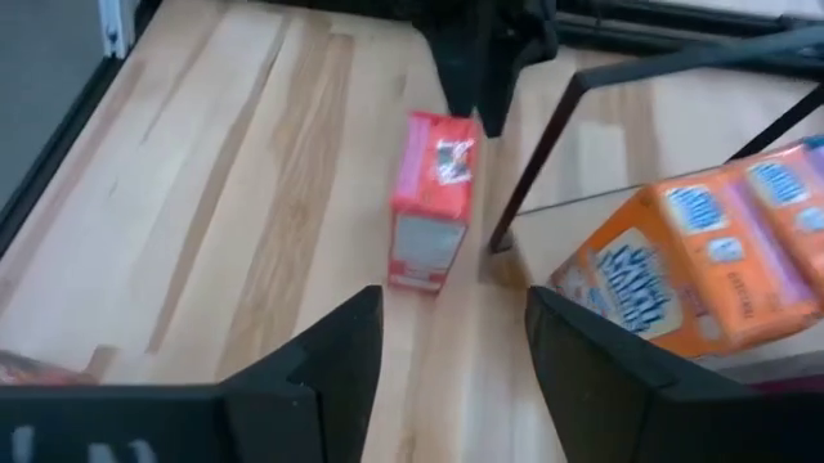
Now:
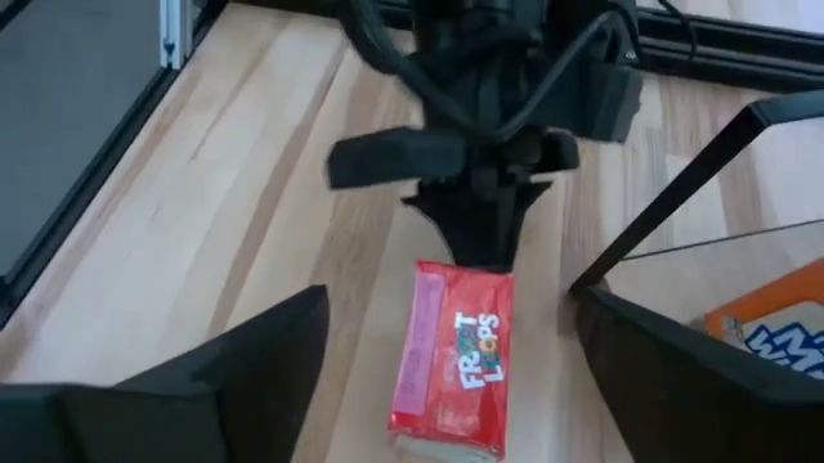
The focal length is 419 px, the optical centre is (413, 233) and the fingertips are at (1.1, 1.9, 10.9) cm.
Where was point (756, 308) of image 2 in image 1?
[605, 236]
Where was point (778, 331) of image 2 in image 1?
[617, 253]
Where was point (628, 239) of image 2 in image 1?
[518, 196]
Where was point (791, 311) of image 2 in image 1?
[623, 237]
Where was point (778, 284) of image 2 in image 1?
[617, 216]
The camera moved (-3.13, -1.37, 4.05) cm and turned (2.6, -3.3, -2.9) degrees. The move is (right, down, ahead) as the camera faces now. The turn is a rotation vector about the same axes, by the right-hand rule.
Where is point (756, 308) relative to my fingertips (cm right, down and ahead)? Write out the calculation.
In image 1: (605, 236)
Lens distortion: small
Without the rotation = (605, 236) rotated by (-2.6, 3.3, 2.9) degrees = (635, 266)
Shift in x = 635 - 756 = -121 px
Pixels from centre = 635 - 413 = 222 px
Depth = (focal length * move right - pixels from centre * move ahead) / shift = (419 * (-3.13) - 222 * 4.05) / (-121) = (-1311.47 - 899.1) / (-121) = -2210.57 / (-121) = 18.3 cm
Right of the camera ≈ 15.2 cm
Down from the camera ≈ 3.3 cm
From the fingertips = (right, down, depth) - fingertips = (15.2, 3.3, 18.3) - (1.1, 1.9, 10.9) = (14.1, 1.4, 7.4) cm
Is that point where the fingertips would close? no
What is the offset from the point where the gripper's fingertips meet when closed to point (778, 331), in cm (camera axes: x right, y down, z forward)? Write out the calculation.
In image 1: (617, 253)
Lens distortion: small
Without the rotation = (617, 253) rotated by (-2.6, 3.3, 2.9) degrees = (647, 284)
Shift in x = 647 - 778 = -131 px
Pixels from centre = 647 - 413 = 234 px
Depth = (focal length * move right - pixels from centre * move ahead) / shift = (419 * (-3.13) - 234 * 4.05) / (-131) = (-1311.47 - 947.7) / (-131) = -2259.17 / (-131) = 17.2 cm
Right of the camera ≈ 15.2 cm
Down from the camera ≈ 4.1 cm
From the fingertips = (right, down, depth) - fingertips = (15.2, 4.1, 17.2) - (1.1, 1.9, 10.9) = (14.1, 2.2, 6.3) cm
Is that point where the fingertips would close? no
